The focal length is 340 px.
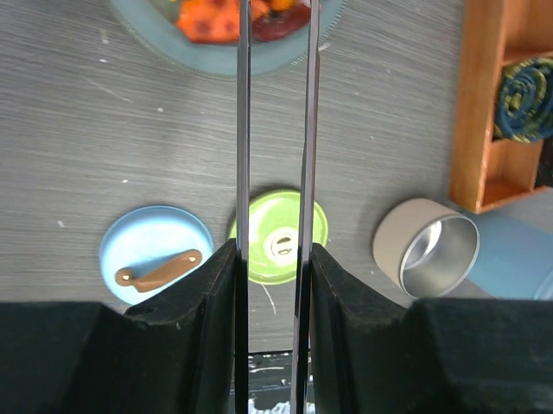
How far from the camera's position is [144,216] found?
31.5 cm

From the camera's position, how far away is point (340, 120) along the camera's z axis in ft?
1.175

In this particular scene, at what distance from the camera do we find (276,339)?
45.2 cm

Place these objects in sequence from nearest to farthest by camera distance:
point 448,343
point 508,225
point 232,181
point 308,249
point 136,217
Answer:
point 448,343 → point 308,249 → point 136,217 → point 232,181 → point 508,225

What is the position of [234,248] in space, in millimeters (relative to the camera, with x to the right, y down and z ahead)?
(-16, 15, 130)

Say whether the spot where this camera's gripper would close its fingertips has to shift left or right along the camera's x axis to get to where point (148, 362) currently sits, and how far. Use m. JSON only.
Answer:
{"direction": "left", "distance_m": 0.017}

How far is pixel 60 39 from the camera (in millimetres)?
254

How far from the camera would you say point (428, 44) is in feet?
1.174

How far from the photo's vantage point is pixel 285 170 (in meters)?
0.360

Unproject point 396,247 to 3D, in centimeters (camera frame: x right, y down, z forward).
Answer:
(13.8, 4.5, 39.2)

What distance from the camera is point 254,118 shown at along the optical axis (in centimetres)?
32.7

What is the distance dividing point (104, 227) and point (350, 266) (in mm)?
294

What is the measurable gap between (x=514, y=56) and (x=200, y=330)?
1.443 feet

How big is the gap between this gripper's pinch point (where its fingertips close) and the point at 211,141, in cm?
19.9

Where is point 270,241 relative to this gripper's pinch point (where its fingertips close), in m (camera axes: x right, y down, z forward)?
(-0.005, 0.019, 0.225)

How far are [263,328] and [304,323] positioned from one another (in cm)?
34.1

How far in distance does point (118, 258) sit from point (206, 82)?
0.179 meters

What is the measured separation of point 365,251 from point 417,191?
0.335ft

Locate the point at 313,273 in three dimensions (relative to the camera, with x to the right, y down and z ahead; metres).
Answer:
(0.012, 0.021, 0.111)

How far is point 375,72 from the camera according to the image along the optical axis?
350mm

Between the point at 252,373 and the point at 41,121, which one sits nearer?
the point at 41,121

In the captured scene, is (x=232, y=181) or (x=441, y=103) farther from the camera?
(x=441, y=103)

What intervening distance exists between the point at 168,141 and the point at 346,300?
0.268 metres

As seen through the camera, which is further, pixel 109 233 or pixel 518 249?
pixel 518 249

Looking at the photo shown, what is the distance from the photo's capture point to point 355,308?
0.076 m

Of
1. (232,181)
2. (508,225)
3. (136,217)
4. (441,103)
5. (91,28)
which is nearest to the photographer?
(91,28)

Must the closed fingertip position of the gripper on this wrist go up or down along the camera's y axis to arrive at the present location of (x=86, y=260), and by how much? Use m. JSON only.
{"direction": "down", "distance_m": 0.033}
